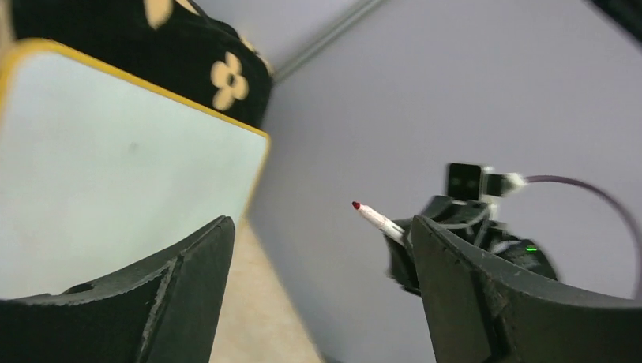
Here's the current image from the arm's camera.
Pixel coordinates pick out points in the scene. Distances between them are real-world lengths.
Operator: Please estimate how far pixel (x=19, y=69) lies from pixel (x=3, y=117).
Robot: About 2.9 centimetres
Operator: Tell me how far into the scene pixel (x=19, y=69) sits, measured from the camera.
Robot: About 19.3 centimetres
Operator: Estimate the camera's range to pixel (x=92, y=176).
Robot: About 26.0 centimetres
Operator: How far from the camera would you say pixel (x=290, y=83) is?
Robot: About 96.0 centimetres
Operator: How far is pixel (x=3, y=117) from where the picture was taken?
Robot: About 19.4 centimetres
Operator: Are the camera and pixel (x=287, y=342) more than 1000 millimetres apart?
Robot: No
